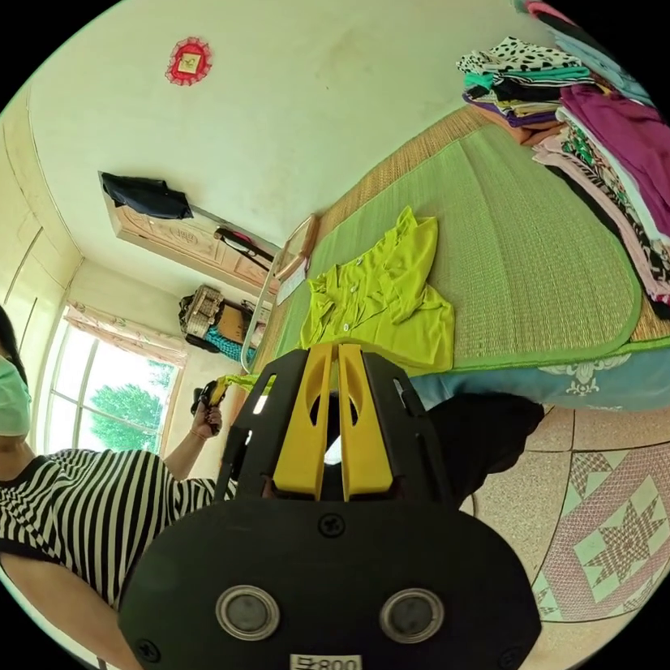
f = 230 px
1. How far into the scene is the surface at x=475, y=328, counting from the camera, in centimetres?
40.5 centimetres from the camera.
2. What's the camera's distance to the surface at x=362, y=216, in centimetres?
Looks like 103.1 centimetres.
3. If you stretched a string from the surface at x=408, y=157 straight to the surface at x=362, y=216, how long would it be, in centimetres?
I'd say 37.5 centimetres.
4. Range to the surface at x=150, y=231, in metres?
The depth is 2.073 metres.
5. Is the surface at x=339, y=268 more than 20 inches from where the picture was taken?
Yes
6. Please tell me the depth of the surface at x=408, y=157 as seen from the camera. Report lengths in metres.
0.866 metres, roughly.
